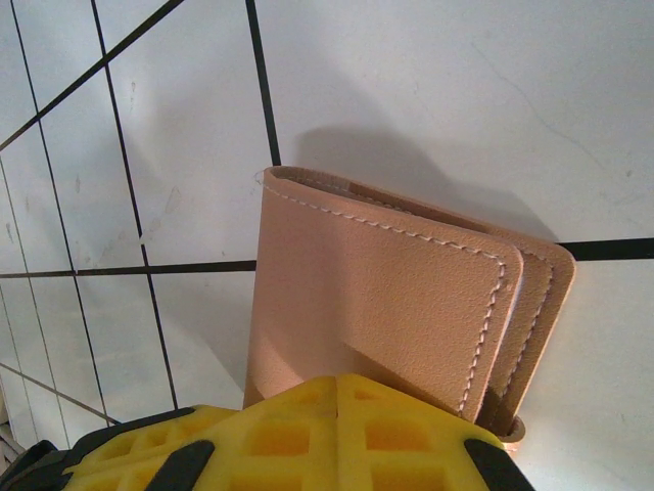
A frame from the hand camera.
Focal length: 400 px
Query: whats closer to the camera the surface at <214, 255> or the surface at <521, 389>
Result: The surface at <521, 389>, I think.
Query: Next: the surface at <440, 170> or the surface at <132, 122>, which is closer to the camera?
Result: The surface at <440, 170> is the nearer one.
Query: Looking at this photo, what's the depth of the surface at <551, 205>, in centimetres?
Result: Approximately 8.3 cm.
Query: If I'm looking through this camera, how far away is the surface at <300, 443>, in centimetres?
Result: 7.1 cm from the camera.
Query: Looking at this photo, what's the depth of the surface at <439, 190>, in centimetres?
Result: Its depth is about 9.8 cm.
